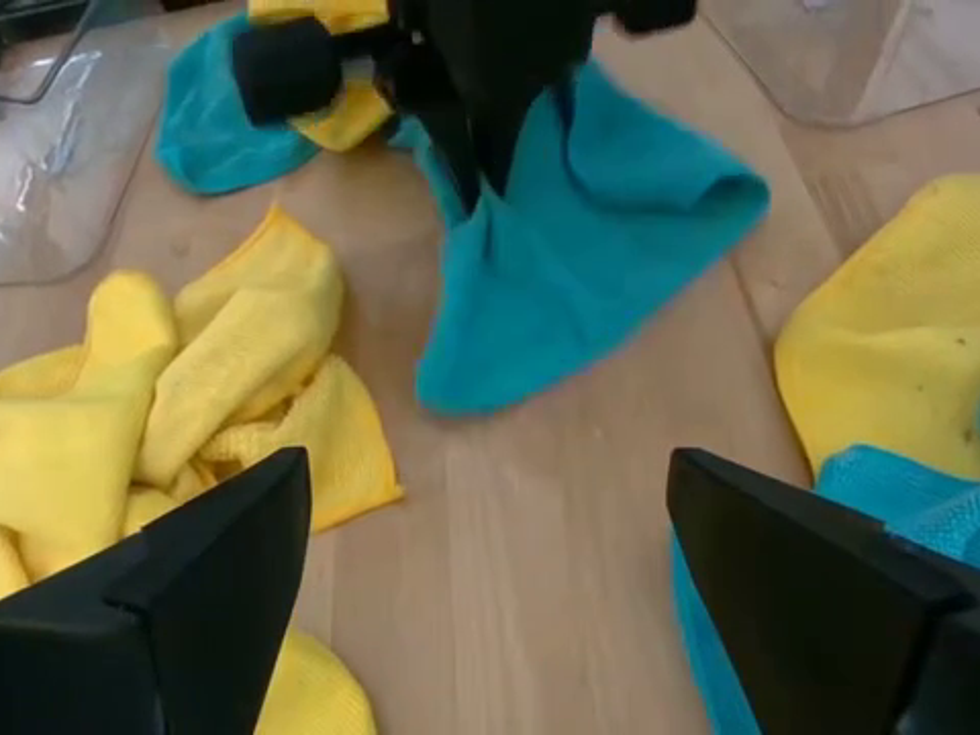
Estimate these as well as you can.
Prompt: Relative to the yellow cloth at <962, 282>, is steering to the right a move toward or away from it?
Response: Toward

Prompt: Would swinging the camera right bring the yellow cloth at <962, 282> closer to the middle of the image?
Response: Yes

